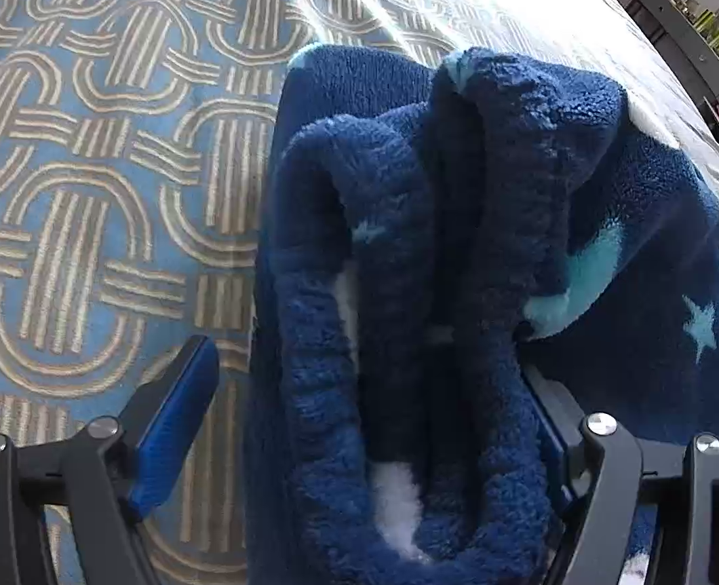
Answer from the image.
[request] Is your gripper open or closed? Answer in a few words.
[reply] It is open.
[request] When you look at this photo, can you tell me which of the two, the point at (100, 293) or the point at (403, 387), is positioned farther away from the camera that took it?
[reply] The point at (100, 293)
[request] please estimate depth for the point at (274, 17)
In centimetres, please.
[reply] 20.3 cm
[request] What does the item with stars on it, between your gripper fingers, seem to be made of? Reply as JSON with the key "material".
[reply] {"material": "soft fleece fabric"}
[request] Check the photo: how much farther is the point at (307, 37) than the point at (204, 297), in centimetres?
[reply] 7.4 cm
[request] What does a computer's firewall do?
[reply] A firewall monitors network traffic and blocks connections that its rules don't allow.
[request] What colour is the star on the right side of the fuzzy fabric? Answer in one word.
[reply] Turquoise
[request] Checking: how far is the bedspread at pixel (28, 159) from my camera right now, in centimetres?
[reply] 11.6 cm
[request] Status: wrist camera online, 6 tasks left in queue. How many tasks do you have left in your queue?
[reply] I have 6 tasks left in my queue.
